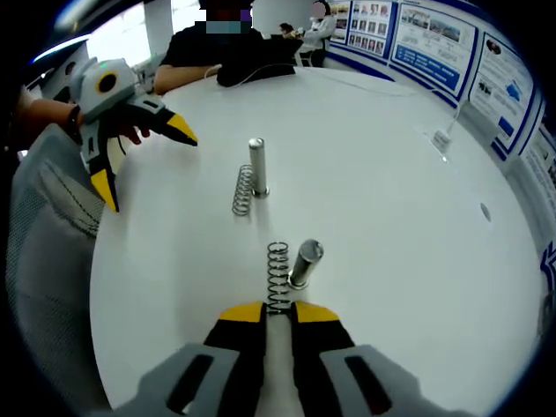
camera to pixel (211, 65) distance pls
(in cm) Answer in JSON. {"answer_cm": 45.1}
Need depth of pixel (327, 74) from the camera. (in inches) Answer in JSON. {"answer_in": 18.6}
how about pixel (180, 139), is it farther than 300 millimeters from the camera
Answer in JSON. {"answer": false}
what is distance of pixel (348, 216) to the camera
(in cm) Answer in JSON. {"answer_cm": 16.2}
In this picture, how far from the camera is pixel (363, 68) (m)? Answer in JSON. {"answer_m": 2.050}
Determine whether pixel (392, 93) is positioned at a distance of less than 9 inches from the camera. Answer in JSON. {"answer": false}
